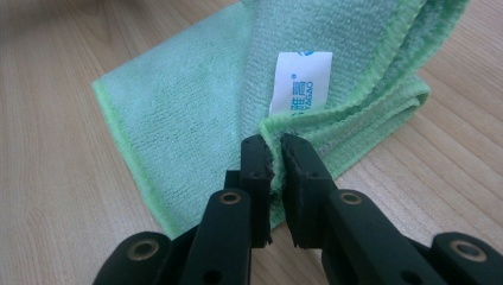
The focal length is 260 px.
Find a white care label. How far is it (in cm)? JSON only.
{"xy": [303, 68], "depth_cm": 9.3}
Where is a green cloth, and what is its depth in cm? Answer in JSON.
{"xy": [184, 99], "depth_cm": 13.7}
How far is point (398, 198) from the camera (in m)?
0.105
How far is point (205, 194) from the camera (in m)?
0.102
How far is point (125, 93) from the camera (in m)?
0.155
